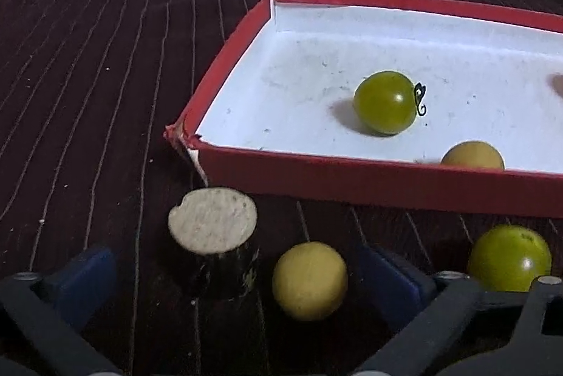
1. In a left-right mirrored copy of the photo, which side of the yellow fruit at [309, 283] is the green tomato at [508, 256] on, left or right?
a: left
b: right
a
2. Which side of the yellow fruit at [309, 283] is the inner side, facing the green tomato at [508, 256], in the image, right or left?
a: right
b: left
a
